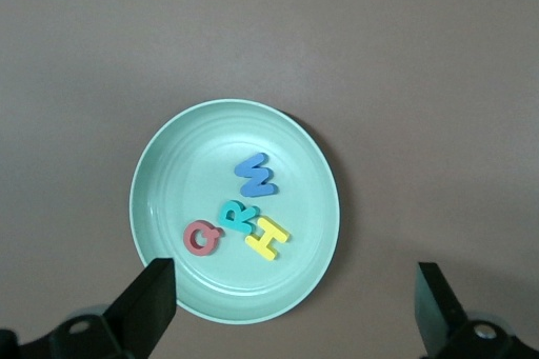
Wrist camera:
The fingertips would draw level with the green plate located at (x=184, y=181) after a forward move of 22.8 cm.
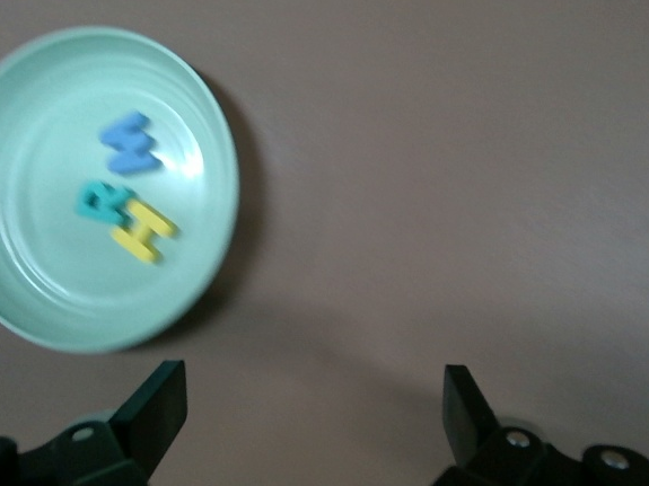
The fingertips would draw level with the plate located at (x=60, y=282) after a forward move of 12.4 cm.
